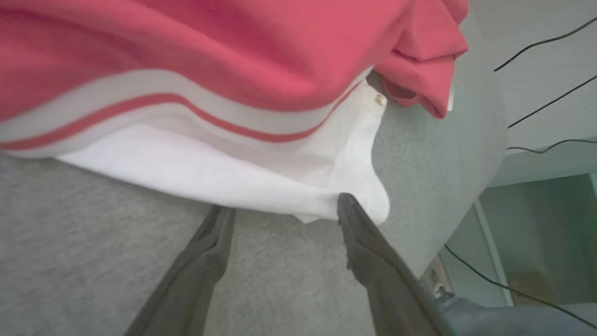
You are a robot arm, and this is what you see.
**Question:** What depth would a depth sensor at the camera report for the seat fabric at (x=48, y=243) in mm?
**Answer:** It's about 73 mm away.

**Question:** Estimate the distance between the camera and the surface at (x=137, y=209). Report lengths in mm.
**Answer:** Estimated at 89 mm.

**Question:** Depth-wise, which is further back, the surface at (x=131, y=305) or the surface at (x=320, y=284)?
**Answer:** The surface at (x=320, y=284) is further.

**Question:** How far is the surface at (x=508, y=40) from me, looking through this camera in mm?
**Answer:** Estimated at 762 mm.

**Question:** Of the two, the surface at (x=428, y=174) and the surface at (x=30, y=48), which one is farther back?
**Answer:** the surface at (x=428, y=174)

